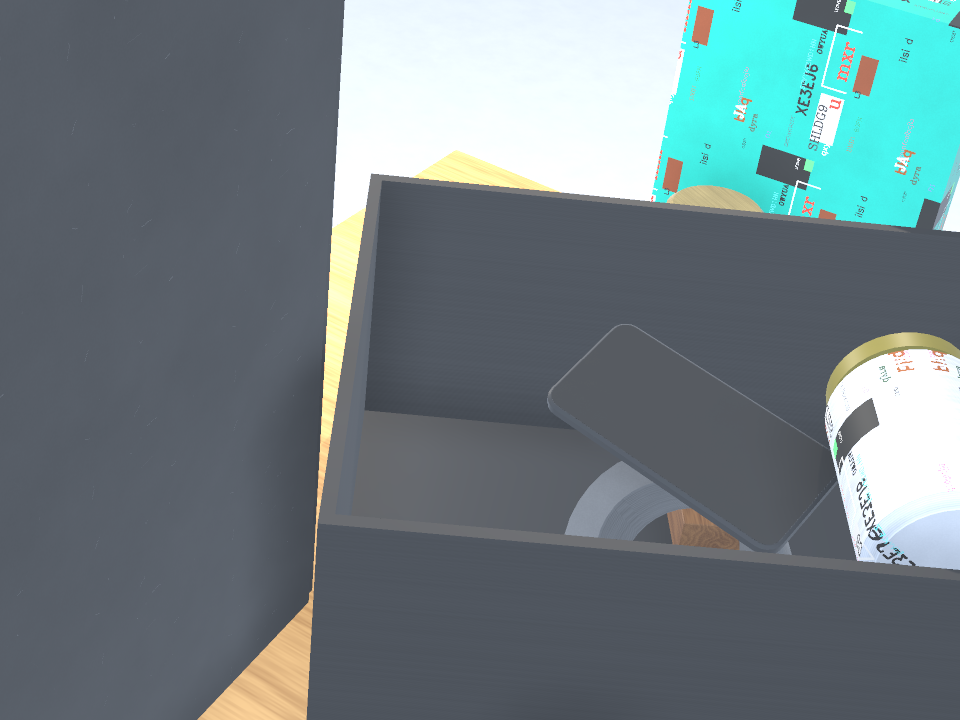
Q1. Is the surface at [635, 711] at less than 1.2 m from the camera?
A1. Yes

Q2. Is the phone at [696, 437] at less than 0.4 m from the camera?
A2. No

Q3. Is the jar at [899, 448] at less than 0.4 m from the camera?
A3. No

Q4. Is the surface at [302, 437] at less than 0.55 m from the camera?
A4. No

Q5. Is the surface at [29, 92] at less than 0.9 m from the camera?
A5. Yes

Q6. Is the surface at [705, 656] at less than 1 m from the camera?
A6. Yes

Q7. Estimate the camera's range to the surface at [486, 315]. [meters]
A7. Approx. 0.935 m

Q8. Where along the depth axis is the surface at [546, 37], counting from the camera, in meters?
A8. Approx. 3.758 m

